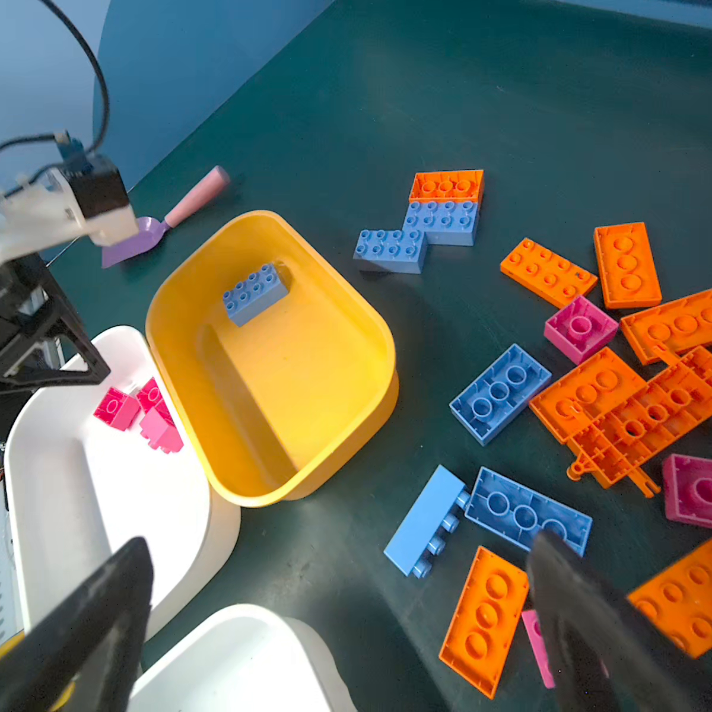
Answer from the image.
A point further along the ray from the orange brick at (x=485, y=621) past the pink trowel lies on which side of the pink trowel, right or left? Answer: left
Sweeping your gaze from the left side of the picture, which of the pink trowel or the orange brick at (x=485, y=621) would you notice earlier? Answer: the pink trowel
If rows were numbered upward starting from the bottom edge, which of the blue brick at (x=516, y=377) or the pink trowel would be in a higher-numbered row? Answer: the pink trowel
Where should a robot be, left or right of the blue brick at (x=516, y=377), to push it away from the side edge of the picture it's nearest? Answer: right
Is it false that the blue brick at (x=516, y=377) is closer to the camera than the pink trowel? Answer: no
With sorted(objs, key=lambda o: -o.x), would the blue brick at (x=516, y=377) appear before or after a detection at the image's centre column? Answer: before
